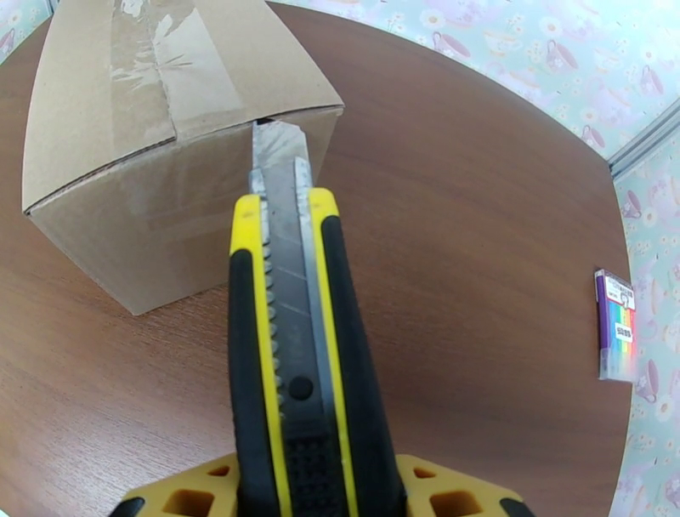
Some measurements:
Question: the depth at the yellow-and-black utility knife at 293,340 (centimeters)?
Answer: Depth: 7.6 centimeters.

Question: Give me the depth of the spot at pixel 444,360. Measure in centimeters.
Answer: Approximately 27.8 centimeters.

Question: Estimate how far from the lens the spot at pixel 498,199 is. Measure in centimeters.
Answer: Its depth is about 34.7 centimeters.

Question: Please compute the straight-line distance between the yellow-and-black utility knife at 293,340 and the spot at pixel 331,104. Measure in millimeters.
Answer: It comes to 82 millimeters.

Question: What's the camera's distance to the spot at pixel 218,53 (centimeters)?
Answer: I'd say 11.5 centimeters.

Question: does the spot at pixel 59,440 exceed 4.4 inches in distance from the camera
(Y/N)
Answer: Y

